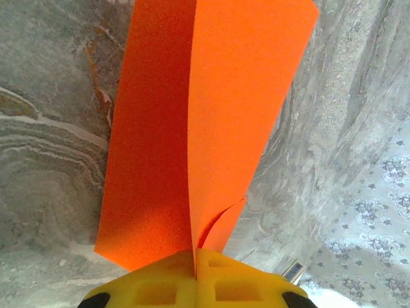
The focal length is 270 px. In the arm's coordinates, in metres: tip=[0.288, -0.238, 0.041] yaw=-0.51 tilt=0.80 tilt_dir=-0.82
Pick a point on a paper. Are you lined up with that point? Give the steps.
Paper: pixel (201, 120)
Going straight down, the gripper lands at: (176, 248)
Gap right in the image ≈ 0.023 m
Gap up in the image ≈ 0.039 m
Image right, in the arm's axes = (cos(yaw), sin(yaw)) = (cos(-0.51), sin(-0.51)) = (0.873, -0.488)
Image up, in the arm's axes = (-sin(yaw), cos(yaw)) = (0.488, 0.873)
Move = gap right · image right + gap up · image up = 0.023 · (0.873, -0.488) + 0.039 · (0.488, 0.873) = (0.039, 0.023) m
Goal = tip + move = (0.288, -0.238) + (0.039, 0.023) = (0.327, -0.215) m
Distance to move = √(0.039² + 0.023²) = 0.045 m
Lined up (within 0.02 m)? 0.045 ≥ 0.02, so no
